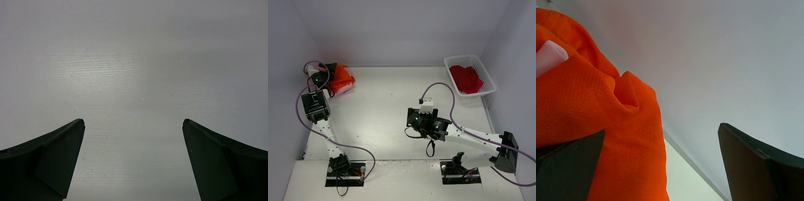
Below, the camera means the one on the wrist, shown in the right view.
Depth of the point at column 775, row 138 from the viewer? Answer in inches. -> Maybe 16.2 inches.
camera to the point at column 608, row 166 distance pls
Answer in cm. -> About 14.3 centimeters from the camera.
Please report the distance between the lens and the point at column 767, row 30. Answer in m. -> Estimated at 0.240 meters.
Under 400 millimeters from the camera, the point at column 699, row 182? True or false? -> false
